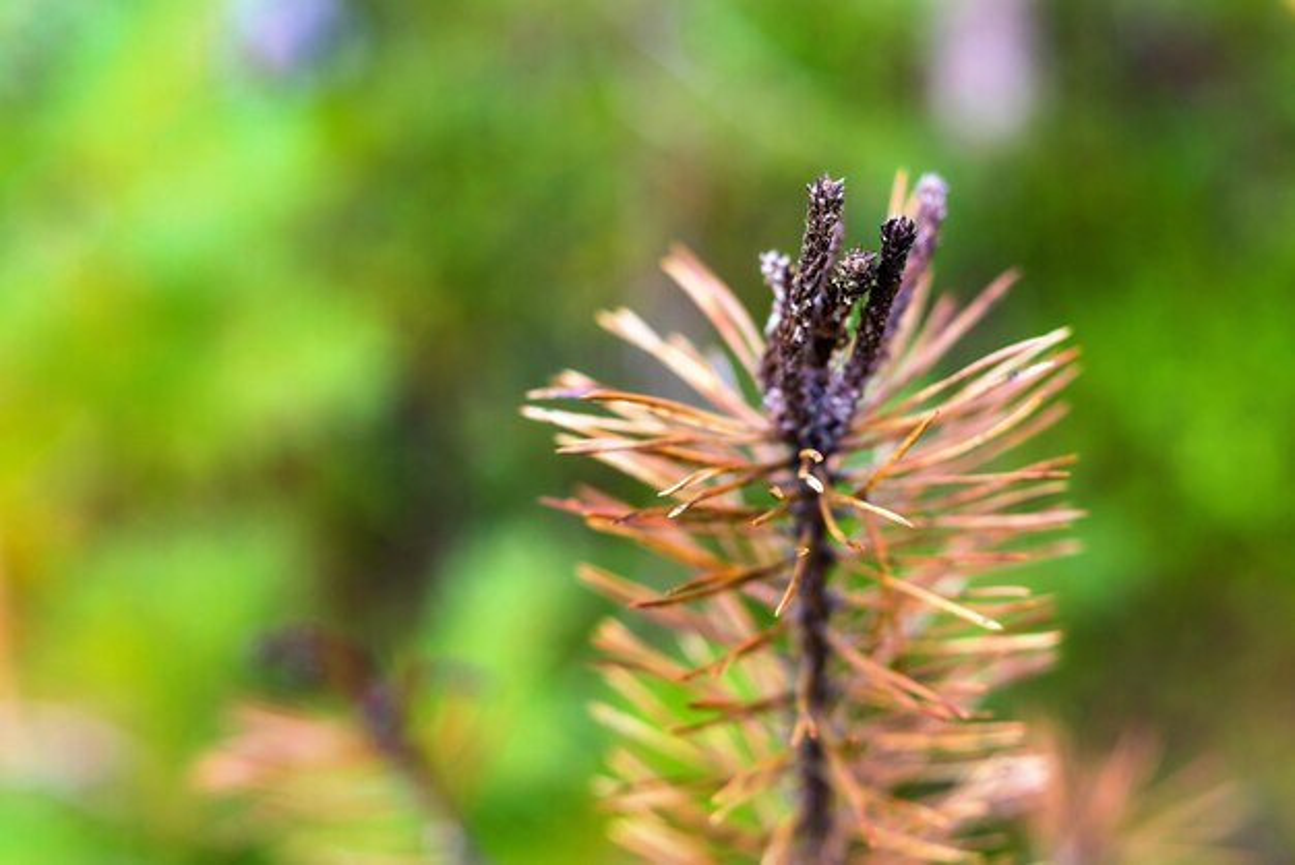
please estimate depth for the spot at <830, 429> 26.4 centimetres
From the camera, how far is the brown pine needle seen at <896, 456>? 24.6 centimetres
Find the depth of the spot at <874, 259>. 23.2 centimetres
What is the Euclidean distance between the brown pine needle seen at <896, 456> and the spot at <830, 429>? 2.0 centimetres
